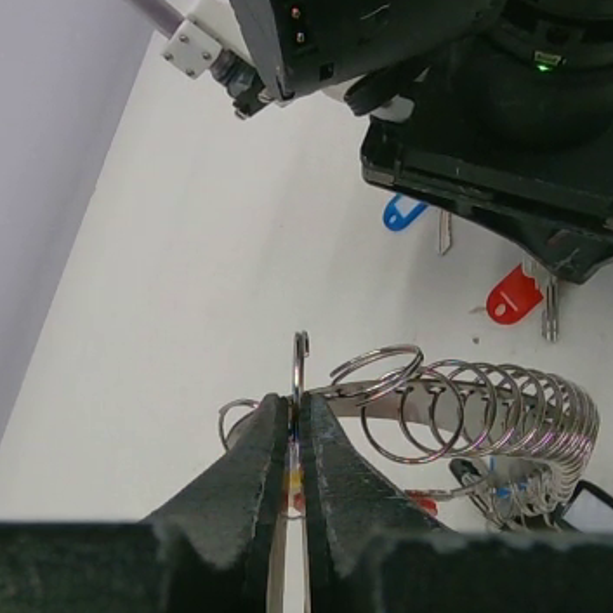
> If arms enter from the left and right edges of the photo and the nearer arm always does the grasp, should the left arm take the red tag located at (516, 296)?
no
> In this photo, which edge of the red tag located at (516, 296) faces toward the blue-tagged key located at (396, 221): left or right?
left
